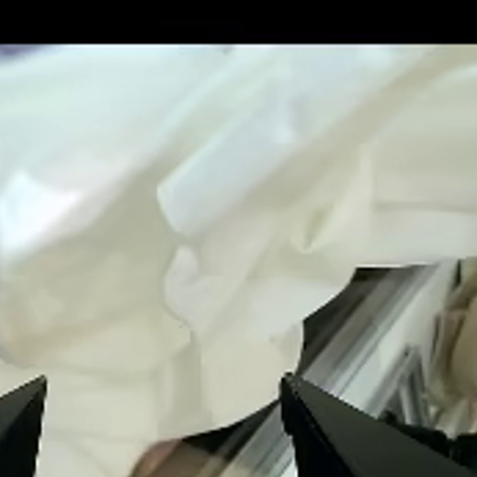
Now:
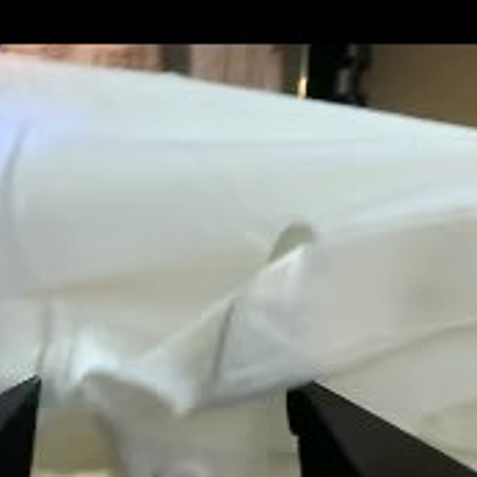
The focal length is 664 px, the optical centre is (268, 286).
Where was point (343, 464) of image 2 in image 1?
on the gripper
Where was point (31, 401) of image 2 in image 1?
on the gripper
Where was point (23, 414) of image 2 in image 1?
on the gripper
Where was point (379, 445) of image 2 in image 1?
on the gripper
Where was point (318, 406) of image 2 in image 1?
on the gripper
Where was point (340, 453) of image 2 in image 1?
on the gripper
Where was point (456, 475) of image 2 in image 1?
on the gripper
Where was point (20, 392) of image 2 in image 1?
on the gripper
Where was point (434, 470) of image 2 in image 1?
on the gripper
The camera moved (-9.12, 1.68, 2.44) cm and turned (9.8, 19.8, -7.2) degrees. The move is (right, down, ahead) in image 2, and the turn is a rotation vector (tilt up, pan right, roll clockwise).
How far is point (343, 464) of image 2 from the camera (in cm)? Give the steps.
Same point in image 1: it moves with the camera, so can't triangulate
Depth ≈ 12.7 cm
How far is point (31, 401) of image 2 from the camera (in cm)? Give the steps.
Same point in image 1: it moves with the camera, so can't triangulate
Depth ≈ 14.8 cm
